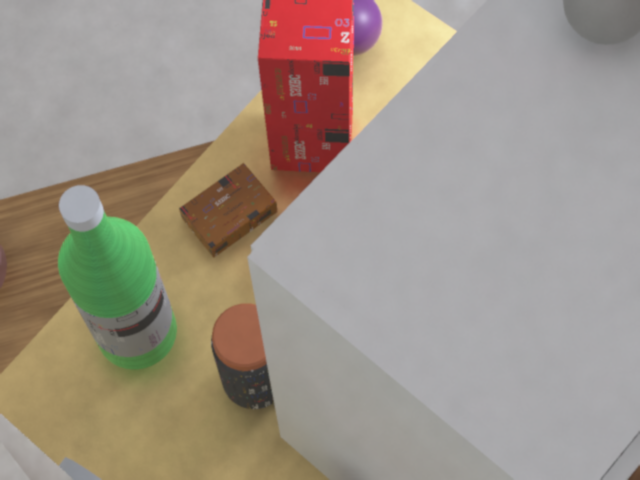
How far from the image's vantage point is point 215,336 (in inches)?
46.12

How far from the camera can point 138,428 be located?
1.281 m

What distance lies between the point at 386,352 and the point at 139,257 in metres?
0.354

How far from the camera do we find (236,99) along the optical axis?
2314mm

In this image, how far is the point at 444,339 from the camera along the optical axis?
0.831 metres

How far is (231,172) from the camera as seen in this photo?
1345mm

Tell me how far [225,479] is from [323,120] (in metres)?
0.335

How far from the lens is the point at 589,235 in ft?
2.802

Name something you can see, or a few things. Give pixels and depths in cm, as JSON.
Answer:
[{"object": "bottle", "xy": [114, 283], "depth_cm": 111.5}, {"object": "jar", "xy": [242, 357], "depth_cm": 116.4}]

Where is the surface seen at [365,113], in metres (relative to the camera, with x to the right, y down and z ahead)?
(0.045, -0.126, 1.395)

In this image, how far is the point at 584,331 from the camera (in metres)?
0.832

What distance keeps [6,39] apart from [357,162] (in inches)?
63.52

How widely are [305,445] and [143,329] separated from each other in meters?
0.172

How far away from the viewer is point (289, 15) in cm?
118.1

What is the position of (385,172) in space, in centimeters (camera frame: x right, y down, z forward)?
(4.1, -4.2, 87.2)

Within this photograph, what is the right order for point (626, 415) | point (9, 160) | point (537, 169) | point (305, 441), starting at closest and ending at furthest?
point (626, 415)
point (537, 169)
point (305, 441)
point (9, 160)

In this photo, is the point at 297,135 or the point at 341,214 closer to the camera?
the point at 341,214

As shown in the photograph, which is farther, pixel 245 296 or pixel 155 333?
pixel 245 296
